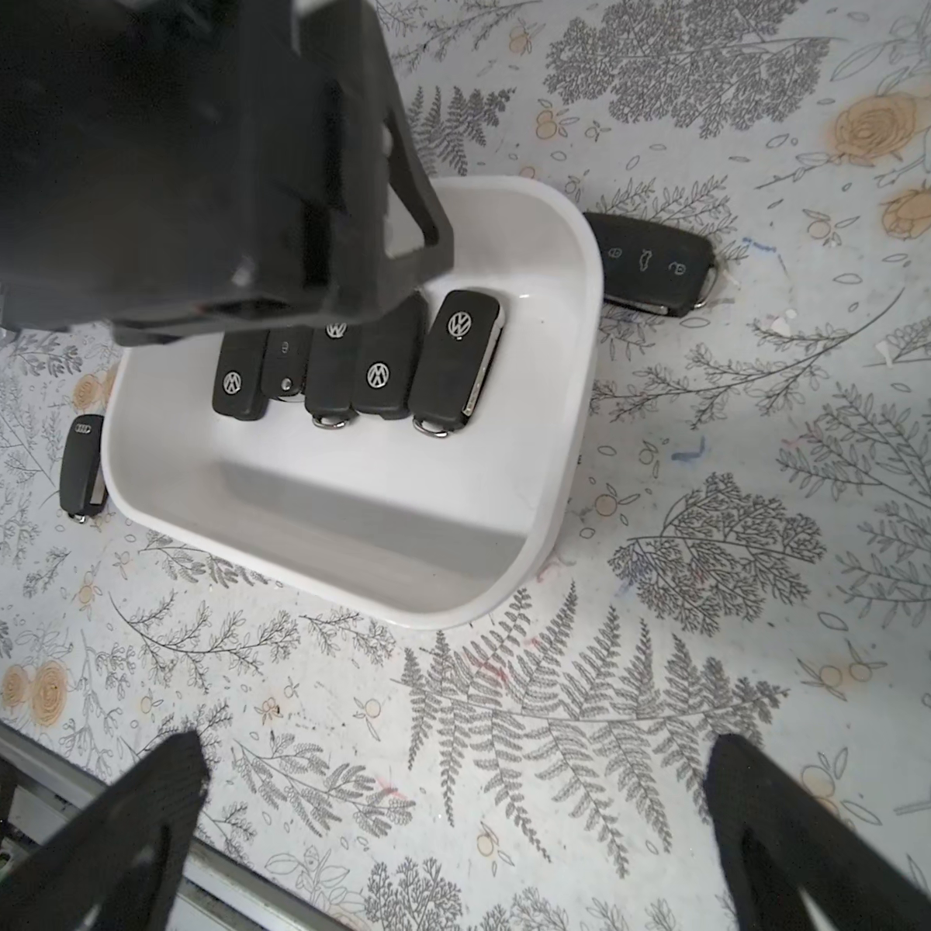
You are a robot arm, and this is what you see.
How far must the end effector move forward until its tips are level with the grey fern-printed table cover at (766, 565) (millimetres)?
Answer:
101 millimetres.
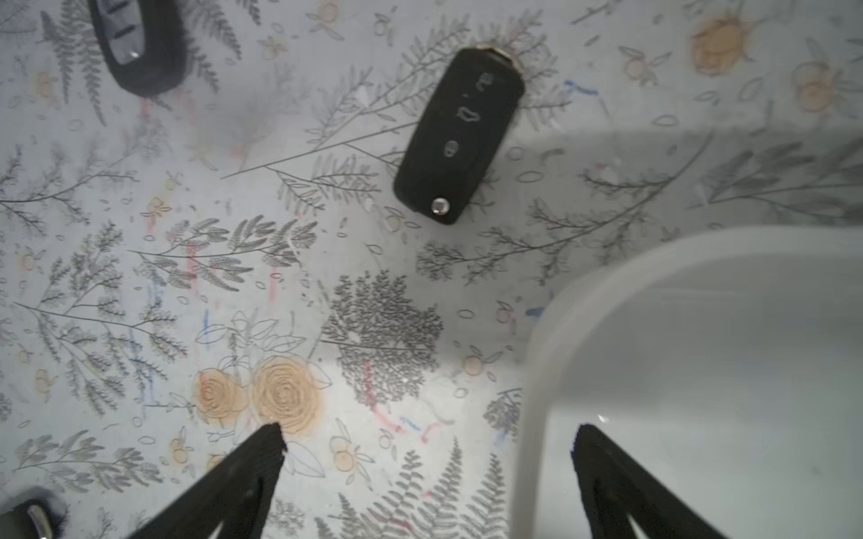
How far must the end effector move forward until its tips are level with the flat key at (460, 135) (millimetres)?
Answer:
67 millimetres.
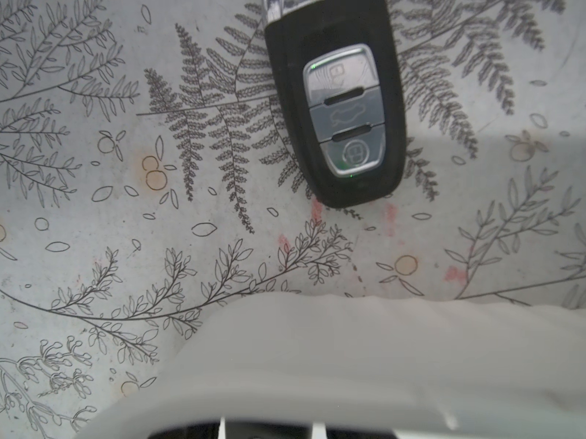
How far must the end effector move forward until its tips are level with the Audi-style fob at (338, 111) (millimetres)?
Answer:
23 millimetres.
